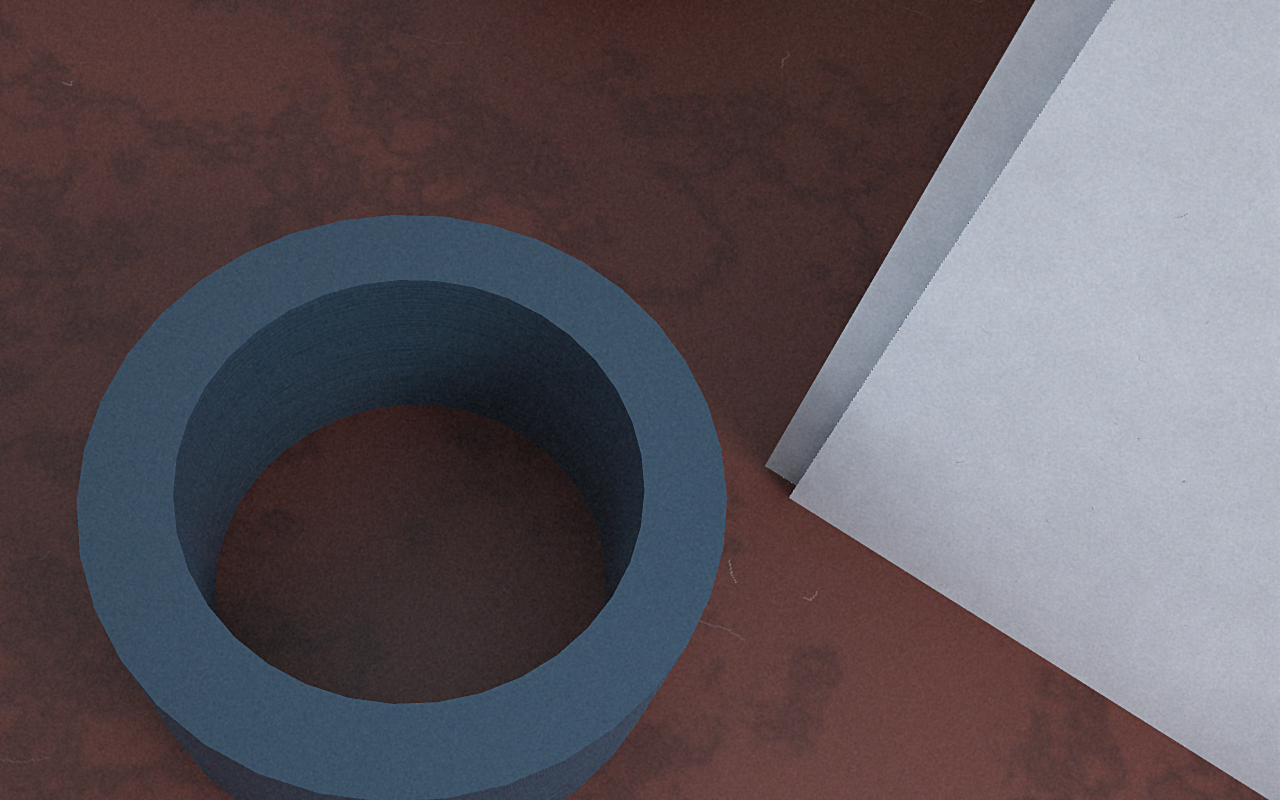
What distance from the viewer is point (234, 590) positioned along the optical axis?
0.790 feet

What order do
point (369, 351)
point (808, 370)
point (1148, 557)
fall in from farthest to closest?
1. point (808, 370)
2. point (369, 351)
3. point (1148, 557)

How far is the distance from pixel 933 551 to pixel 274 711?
13.3 centimetres

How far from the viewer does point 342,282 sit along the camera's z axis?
221mm

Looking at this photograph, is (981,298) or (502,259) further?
(502,259)

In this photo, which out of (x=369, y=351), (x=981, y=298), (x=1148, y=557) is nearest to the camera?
(x=981, y=298)

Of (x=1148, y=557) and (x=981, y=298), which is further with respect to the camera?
(x=1148, y=557)

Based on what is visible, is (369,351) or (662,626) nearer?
(662,626)

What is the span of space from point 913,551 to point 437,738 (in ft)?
0.372

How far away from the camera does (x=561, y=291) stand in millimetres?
227

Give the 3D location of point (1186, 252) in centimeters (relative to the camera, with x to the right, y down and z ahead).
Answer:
(7.2, -1.9, 16.5)

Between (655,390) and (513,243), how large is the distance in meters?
0.039

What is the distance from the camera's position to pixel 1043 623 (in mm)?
251

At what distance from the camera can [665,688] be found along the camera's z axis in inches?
9.65

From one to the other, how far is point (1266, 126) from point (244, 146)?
220mm

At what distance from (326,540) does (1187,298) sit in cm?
16.3

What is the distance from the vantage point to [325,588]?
0.244 meters

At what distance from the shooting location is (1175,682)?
241mm

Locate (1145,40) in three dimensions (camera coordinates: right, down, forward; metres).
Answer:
(0.059, -0.042, 0.146)

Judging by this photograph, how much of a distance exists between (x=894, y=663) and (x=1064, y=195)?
119 mm

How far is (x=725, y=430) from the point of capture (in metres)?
0.274

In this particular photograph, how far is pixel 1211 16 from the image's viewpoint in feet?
0.458

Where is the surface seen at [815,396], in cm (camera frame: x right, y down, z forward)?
(3.4, -0.1, 24.2)
